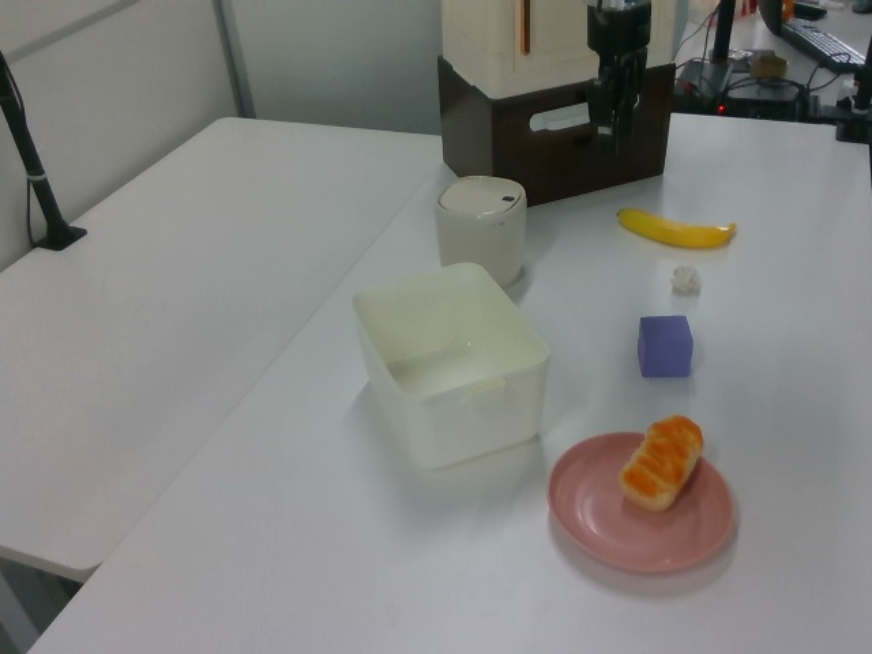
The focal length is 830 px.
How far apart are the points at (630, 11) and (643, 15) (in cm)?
2.2
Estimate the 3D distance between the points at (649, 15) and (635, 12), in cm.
2.2
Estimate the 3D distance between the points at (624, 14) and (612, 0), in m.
0.03
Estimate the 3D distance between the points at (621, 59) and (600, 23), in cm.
5.6
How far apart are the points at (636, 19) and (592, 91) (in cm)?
9.4
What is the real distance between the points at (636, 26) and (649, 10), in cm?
2.5
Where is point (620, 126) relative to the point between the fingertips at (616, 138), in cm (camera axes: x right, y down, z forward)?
0.9, -2.0, 1.7
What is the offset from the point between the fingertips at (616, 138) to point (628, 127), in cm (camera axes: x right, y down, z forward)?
1.9, -1.7, 1.1
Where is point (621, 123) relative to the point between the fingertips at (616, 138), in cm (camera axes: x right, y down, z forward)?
1.0, -2.3, 1.3
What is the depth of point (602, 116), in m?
1.02
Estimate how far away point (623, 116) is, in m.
1.10
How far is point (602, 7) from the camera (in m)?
0.97
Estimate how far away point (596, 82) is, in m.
0.99
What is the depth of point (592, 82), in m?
0.99
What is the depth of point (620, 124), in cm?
110.5
